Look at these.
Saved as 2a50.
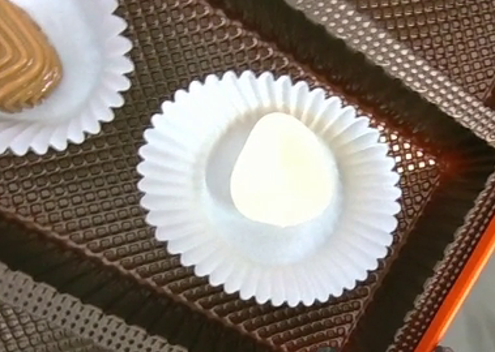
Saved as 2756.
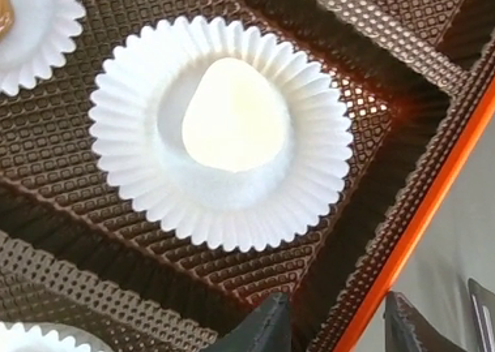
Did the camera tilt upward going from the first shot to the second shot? No
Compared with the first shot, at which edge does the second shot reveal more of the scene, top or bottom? Bottom
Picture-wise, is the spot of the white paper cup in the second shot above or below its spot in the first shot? Above
